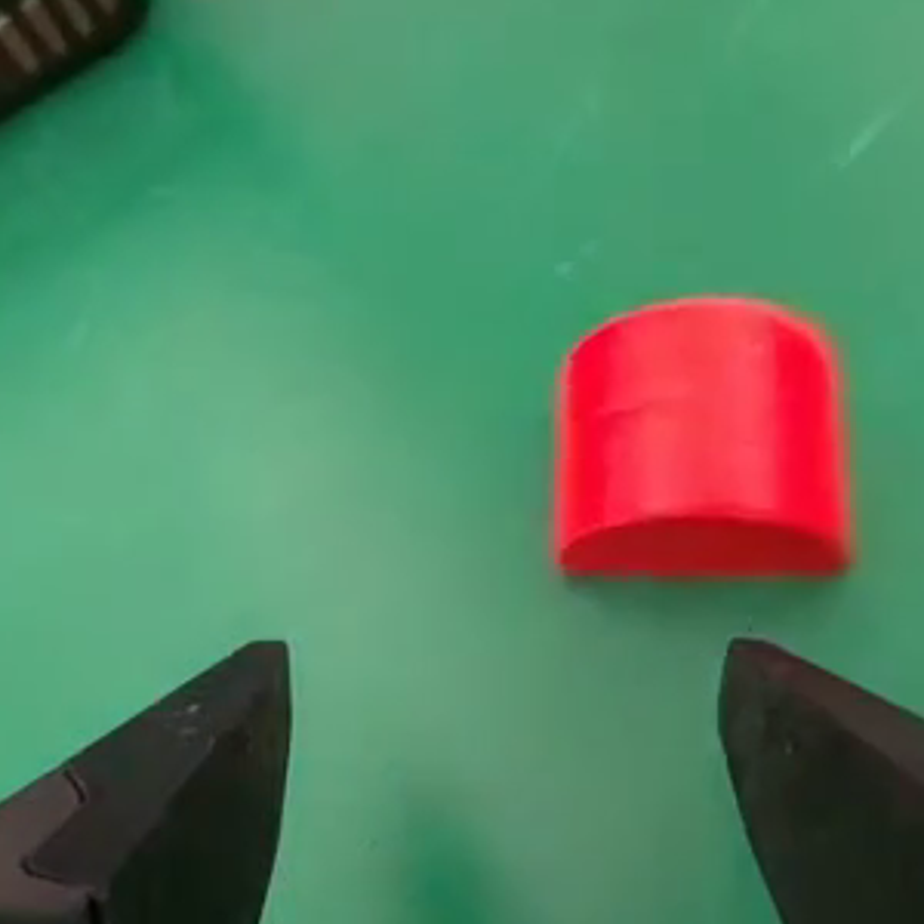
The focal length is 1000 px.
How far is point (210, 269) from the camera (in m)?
0.180
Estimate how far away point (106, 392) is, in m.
0.174
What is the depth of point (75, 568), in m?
0.160
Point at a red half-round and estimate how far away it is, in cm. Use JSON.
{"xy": [703, 478], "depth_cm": 11.7}
